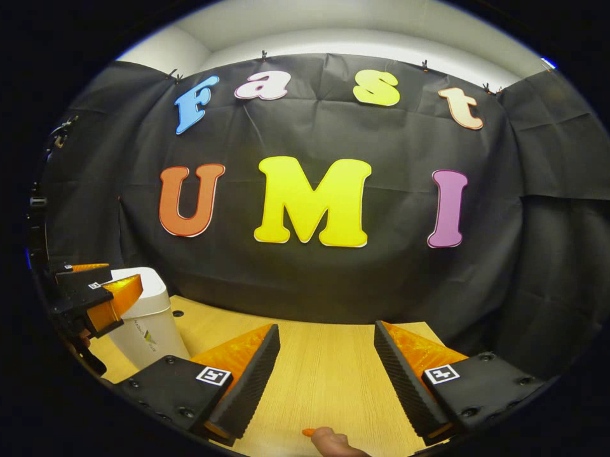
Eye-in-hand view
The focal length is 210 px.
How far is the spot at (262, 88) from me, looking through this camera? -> Approximately 680 millimetres
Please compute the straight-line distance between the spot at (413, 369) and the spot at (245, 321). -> Approximately 721 millimetres
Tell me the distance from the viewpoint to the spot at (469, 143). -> Approximately 568 millimetres
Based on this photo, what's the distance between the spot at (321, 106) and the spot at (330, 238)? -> Approximately 579 millimetres
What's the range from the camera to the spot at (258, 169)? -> Approximately 667 millimetres
